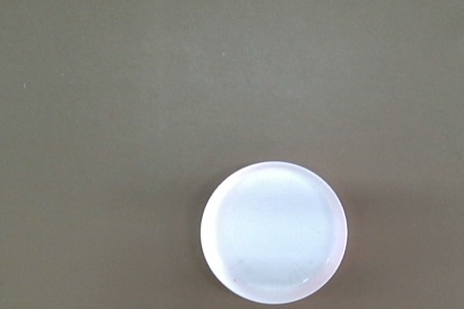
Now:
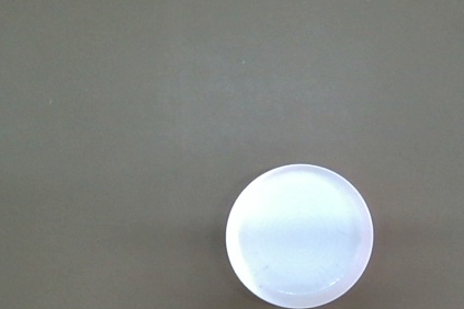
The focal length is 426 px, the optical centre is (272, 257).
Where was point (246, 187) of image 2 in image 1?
[222, 182]
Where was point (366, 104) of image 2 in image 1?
[347, 103]
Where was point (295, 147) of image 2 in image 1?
[273, 143]
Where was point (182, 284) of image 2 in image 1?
[158, 274]
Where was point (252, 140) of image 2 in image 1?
[230, 134]
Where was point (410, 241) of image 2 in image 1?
[385, 241]
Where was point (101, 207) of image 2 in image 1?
[77, 195]
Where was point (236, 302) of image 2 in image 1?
[210, 294]
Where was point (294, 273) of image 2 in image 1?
[268, 268]
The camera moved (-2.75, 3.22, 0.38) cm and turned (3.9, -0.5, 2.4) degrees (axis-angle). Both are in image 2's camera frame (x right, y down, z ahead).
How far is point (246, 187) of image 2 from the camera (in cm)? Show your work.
Same point in image 1: (222, 182)
Lens distortion: small
With the camera's turn undone = (222, 182) rotated by (-3.9, 0.5, -2.4) degrees = (224, 214)
Parallax in y = 214 - 187 = 27 px
Pixels from centre = 214 - 257 = -43 px
Depth = (focal length · move down - pixels from centre · move ahead) / parallax = (426 · 3.22 - (-43) · 0.38) / 27 = (1371.72 - (-16.34)) / 27 = 1388.06 / 27 = 51.4 cm
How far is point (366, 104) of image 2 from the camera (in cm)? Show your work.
Same point in image 1: (347, 103)
Lens distortion: small
With the camera's turn undone = (347, 103) rotated by (-3.9, 0.5, -2.4) degrees = (343, 132)
Parallax in y = 132 - 104 = 28 px
Pixels from centre = 132 - 257 = -125 px
Depth = (focal length · move down - pixels from centre · move ahead) / parallax = (426 · 3.22 - (-125) · 0.38) / 28 = (1371.72 - (-47.5)) / 28 = 1419.22 / 28 = 50.7 cm
